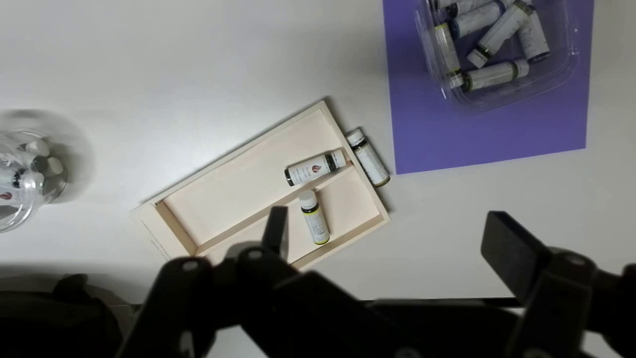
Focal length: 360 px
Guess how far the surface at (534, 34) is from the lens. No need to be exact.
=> approx. 0.42 meters
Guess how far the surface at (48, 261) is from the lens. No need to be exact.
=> approx. 0.50 meters
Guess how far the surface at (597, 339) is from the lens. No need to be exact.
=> approx. 0.59 meters
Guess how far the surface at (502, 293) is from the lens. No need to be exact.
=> approx. 0.55 meters
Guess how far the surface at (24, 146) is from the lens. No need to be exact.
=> approx. 0.44 meters
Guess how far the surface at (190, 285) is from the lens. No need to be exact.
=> approx. 0.10 meters
